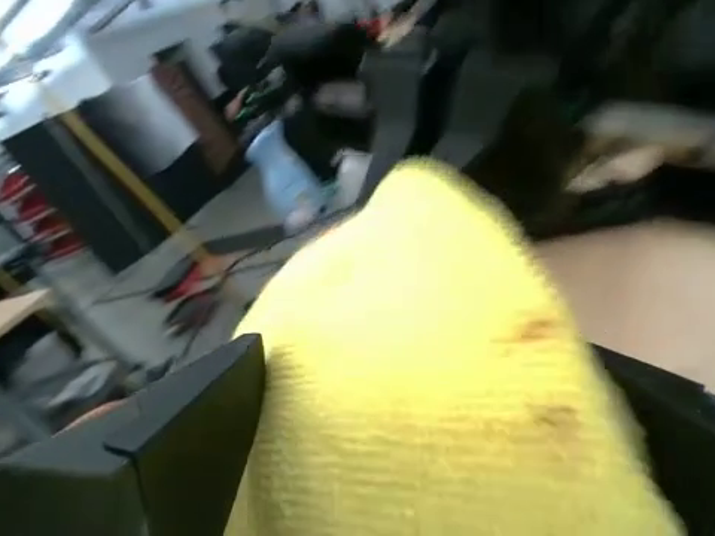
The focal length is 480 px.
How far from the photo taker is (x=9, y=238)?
2.316 meters

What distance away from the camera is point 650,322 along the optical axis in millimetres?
395

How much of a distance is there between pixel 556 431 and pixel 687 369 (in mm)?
344

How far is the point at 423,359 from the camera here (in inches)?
3.48

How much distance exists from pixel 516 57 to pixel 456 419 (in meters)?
0.128

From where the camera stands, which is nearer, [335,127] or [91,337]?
[335,127]

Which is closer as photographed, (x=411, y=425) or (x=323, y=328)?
(x=411, y=425)

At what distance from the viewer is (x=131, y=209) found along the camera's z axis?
4691mm

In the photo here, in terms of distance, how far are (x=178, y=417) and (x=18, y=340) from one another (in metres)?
3.387

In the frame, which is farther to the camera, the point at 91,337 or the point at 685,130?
the point at 91,337

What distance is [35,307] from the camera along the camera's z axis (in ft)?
5.494

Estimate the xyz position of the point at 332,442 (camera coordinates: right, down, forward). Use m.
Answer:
(-0.004, 0.032, 0.087)

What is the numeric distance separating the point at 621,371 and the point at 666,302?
38.8 centimetres

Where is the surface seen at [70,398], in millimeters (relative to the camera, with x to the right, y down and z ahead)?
(-1578, 719, 2671)

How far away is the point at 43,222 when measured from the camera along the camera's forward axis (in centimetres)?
421.1

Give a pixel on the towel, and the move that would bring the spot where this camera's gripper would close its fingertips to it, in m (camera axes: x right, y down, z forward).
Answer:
(441,371), offset (0.002, -0.002, -0.023)

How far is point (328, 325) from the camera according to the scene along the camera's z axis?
103 mm

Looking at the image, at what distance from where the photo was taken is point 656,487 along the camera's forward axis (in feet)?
0.241
